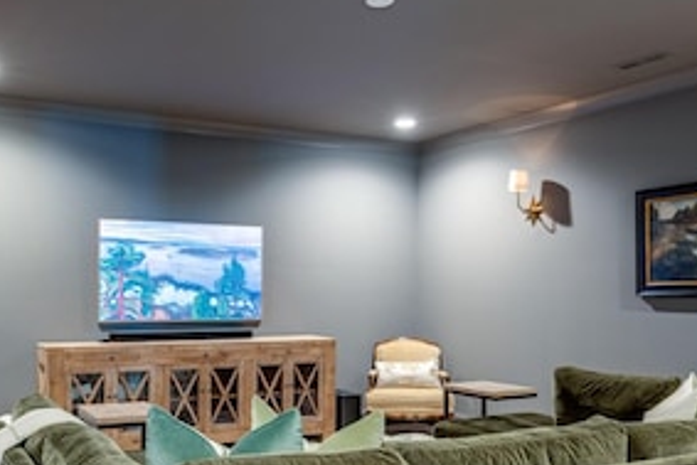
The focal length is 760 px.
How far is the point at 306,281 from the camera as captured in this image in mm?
6659

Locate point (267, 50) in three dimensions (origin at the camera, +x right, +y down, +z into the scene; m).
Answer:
(-0.49, -1.05, 4.45)

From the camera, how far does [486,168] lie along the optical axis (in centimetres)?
662

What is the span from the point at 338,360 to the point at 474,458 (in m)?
4.68

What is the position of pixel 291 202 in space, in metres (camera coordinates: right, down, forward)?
(-0.51, -0.25, 6.63)

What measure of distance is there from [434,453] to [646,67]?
12.2 feet

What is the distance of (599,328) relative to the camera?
5566mm

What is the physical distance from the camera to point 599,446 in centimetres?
236

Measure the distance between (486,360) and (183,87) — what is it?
332 centimetres

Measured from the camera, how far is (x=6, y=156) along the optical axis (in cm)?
530

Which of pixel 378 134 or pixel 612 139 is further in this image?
pixel 378 134

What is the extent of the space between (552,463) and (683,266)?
3.21 meters

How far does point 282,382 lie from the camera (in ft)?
19.1

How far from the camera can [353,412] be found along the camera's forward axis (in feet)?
21.4

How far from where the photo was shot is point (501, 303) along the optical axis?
6340 mm

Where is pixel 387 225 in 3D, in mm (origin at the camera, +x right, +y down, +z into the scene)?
(341, -52, 7130)

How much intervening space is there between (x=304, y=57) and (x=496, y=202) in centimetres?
251

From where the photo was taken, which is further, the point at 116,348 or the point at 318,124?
the point at 318,124

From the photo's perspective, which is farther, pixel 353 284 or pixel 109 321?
pixel 353 284

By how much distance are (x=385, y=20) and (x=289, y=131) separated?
8.63ft

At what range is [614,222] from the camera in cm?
557
